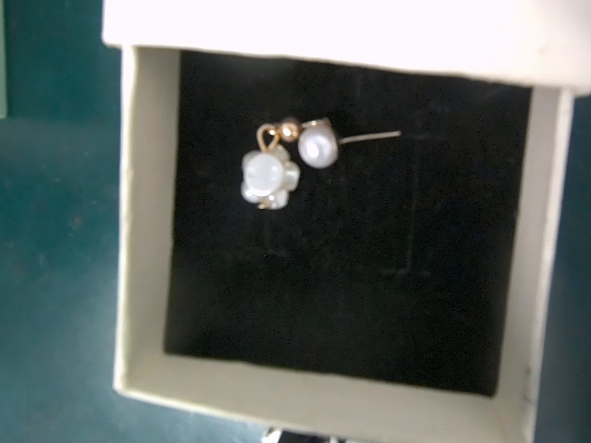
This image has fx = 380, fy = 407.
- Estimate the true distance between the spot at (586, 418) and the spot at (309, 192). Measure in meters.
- about 0.090 m
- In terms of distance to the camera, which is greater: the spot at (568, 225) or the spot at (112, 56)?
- the spot at (112, 56)
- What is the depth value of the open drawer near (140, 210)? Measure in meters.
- about 0.078 m
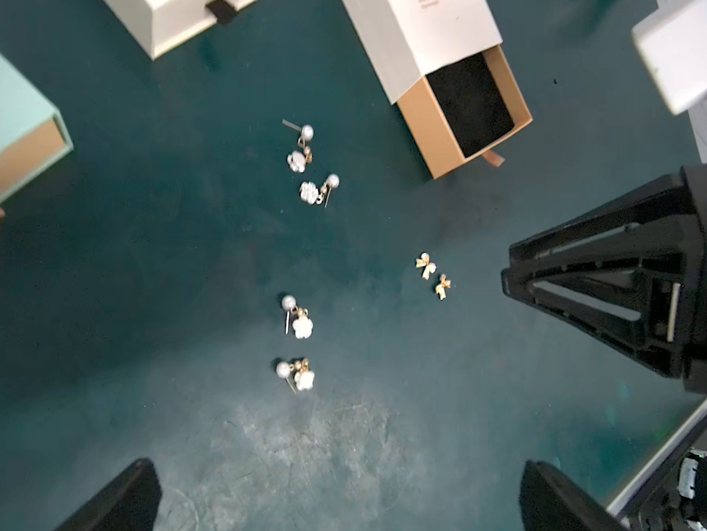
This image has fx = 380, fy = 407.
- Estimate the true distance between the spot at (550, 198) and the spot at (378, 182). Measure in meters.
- about 0.181 m
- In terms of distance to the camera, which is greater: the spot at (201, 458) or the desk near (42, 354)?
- the spot at (201, 458)
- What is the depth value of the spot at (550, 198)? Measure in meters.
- about 0.341 m
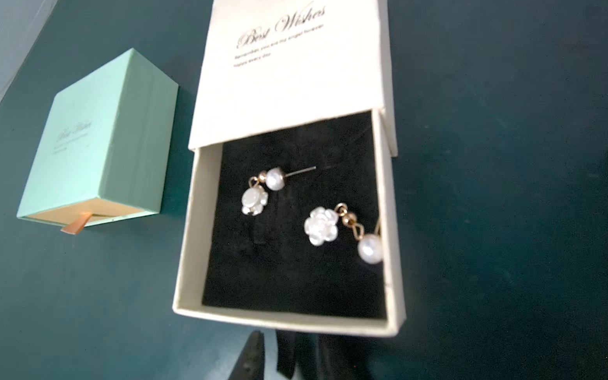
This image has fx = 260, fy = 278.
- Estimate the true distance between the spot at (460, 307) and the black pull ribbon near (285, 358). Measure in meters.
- about 0.066 m
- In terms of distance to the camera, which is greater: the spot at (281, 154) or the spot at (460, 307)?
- the spot at (281, 154)
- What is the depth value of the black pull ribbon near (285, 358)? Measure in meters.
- about 0.103 m
